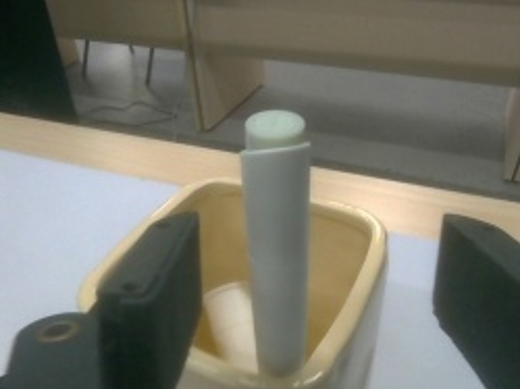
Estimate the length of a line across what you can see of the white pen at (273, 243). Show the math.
Actual size ≈ 1.1 cm
Edge pixels: (248, 243), (308, 243)
Size in pixels = 308 - 248 = 60 px
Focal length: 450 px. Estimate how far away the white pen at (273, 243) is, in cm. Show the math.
Depth = focal length * actual size / size in pixels = 450 * 1.1 / 60 = 8.3 cm
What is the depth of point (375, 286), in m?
0.141
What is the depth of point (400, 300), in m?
0.283
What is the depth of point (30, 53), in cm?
127.3
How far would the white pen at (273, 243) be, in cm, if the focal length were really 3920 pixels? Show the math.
Depth = focal length * actual size / size in pixels = 3920 * 1.1 / 60 = 71.9 cm
